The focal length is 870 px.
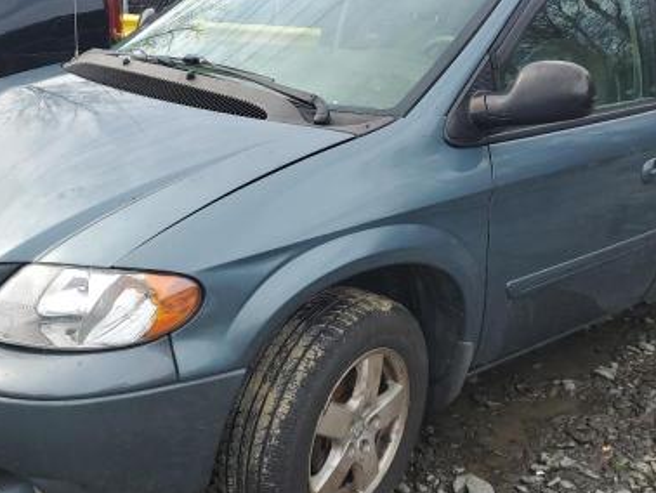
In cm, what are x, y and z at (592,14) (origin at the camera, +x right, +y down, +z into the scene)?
(95, -83, 304)

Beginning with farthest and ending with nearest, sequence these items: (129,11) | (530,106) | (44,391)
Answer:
1. (129,11)
2. (530,106)
3. (44,391)

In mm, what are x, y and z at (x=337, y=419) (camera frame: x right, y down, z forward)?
(27, 464, 2379)

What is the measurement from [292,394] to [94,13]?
174 inches

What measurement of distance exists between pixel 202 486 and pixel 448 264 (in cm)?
91

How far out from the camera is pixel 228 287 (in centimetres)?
208

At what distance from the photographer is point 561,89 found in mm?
2472

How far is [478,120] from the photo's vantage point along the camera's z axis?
253cm

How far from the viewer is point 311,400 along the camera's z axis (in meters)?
2.22

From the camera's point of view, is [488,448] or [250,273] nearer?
[250,273]

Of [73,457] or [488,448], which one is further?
[488,448]

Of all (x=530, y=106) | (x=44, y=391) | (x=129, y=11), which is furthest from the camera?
(x=129, y=11)

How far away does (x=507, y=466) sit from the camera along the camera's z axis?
2973 mm

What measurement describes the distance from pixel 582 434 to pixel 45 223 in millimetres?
2055

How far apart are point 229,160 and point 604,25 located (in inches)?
63.2

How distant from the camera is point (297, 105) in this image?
2.56 m

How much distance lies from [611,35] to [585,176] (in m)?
0.60

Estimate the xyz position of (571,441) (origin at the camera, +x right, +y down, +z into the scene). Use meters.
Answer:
(0.87, 0.70, 3.14)

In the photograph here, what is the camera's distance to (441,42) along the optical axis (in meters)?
2.68

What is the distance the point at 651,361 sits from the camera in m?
3.75

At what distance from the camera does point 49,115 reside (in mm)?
2669

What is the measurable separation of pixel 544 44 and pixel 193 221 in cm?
141

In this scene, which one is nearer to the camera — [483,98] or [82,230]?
[82,230]
